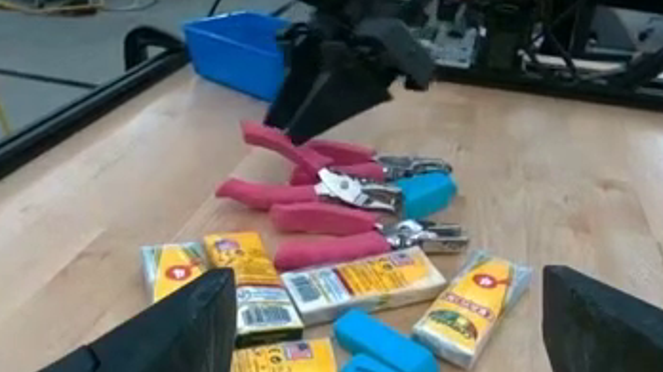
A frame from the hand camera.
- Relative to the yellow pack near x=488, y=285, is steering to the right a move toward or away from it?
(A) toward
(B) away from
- A
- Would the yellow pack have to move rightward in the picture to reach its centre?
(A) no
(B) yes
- A
